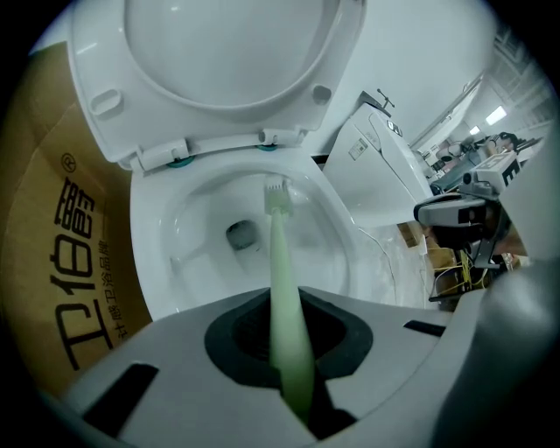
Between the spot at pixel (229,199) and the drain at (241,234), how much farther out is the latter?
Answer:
By about 13.3 cm.
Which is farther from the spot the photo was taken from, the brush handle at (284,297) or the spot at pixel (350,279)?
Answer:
Probably the spot at pixel (350,279).
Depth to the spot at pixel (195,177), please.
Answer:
Its depth is about 18.3 cm.
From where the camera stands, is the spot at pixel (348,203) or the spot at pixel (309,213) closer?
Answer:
It looks like the spot at pixel (309,213) is nearer.
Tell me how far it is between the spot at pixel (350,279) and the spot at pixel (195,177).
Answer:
31.7 cm or so.
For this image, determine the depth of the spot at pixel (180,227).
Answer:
19.4 cm from the camera.
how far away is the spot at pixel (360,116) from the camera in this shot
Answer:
Around 47.8 cm.
